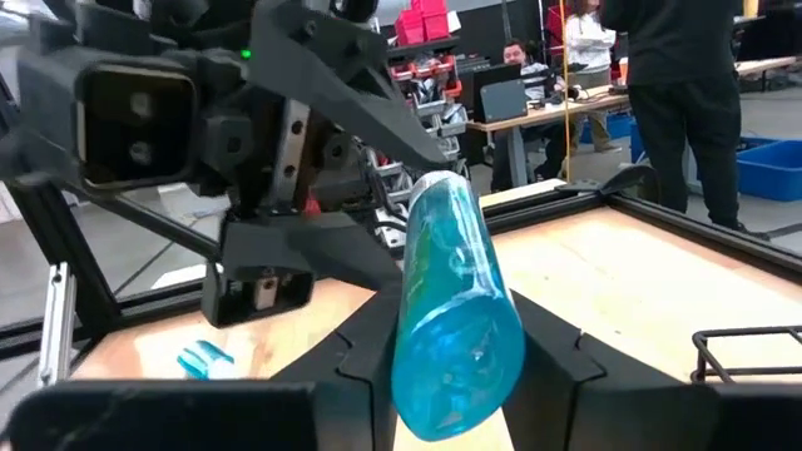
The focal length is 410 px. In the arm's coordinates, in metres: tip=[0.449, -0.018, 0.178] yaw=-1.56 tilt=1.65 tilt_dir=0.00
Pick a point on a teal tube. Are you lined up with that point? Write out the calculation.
Teal tube: pixel (454, 301)
Where the gripper would land if lowered vertically: (442, 295)
Gap right in the image ≈ 0.002 m
Gap up in the image ≈ -0.035 m
Image right, in the arm's axes = (cos(yaw), sin(yaw)) = (cos(-1.56), sin(-1.56)) = (0.011, -1.000)
Image up, in the arm's axes = (-sin(yaw), cos(yaw)) = (1.000, 0.011)
Move = gap right × image right + gap up × image up = 0.002 × (0.011, -1.000) + (-0.035) × (1.000, 0.011) = (-0.035, -0.002) m
Goal = tip + move = (0.449, -0.018) + (-0.035, -0.002) = (0.414, -0.020) m
Length of the move = √((-0.035)² + (-0.002)²) = 0.035 m
Lined up (within 0.02 m)? 0.035 ≥ 0.02, so no
